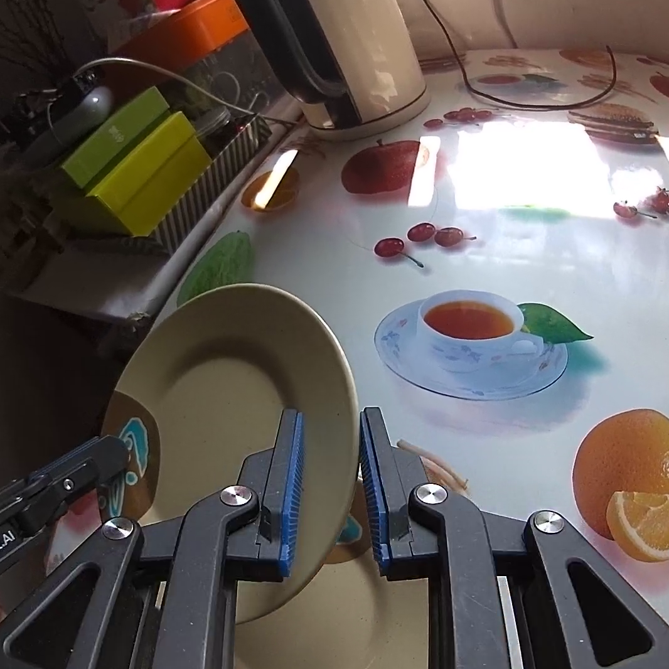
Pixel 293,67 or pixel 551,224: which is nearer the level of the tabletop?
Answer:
It's pixel 551,224.
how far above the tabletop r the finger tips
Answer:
I'd estimate 70 millimeters.
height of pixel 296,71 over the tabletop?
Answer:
Its height is 107 millimeters.
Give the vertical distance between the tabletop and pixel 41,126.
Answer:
It's 202 millimeters up.
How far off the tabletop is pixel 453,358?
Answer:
Its height is 0 millimeters.
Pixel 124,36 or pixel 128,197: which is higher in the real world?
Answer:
It's pixel 124,36.
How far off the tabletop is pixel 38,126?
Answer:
Its height is 207 millimeters.
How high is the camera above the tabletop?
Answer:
The camera is at 186 millimeters.
